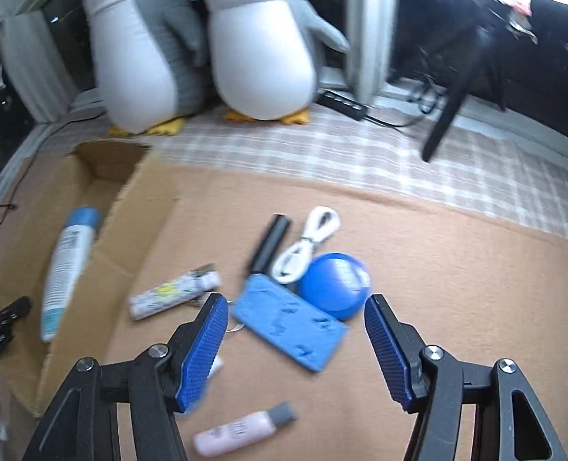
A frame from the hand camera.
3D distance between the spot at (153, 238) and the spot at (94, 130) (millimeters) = 332
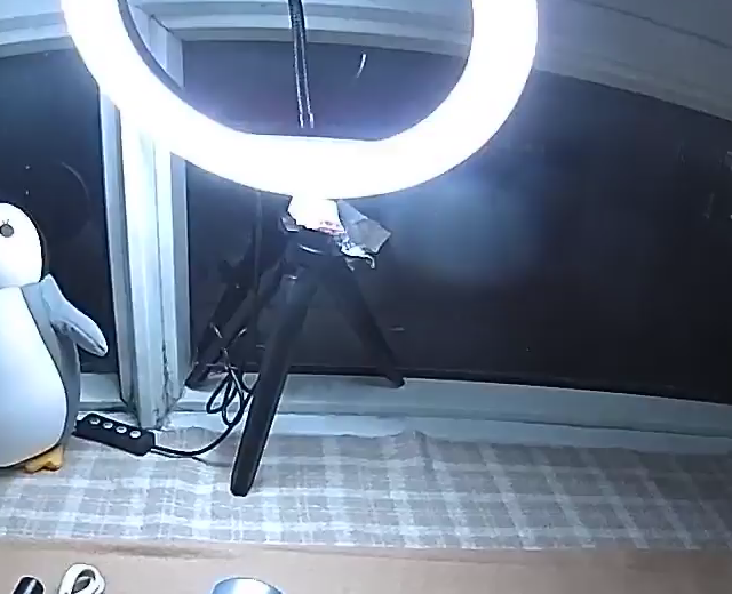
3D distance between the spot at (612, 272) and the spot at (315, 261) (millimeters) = 298
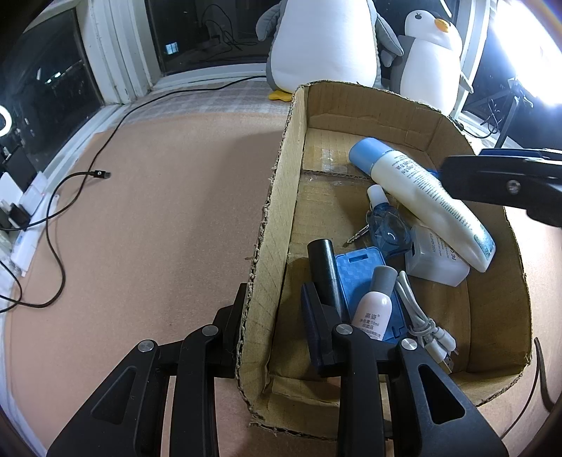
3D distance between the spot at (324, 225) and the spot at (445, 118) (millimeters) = 192
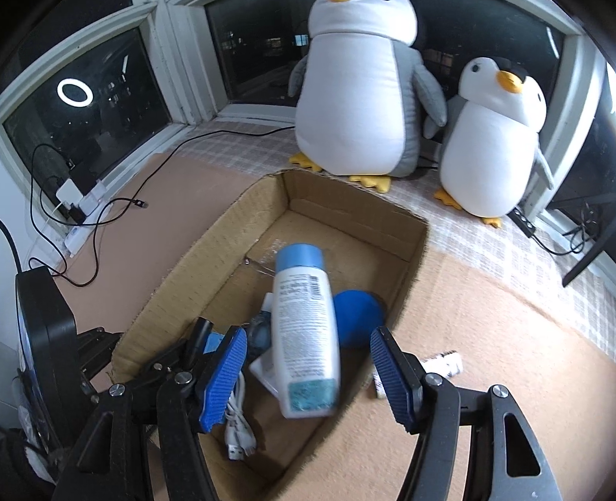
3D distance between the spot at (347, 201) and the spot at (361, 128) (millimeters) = 94
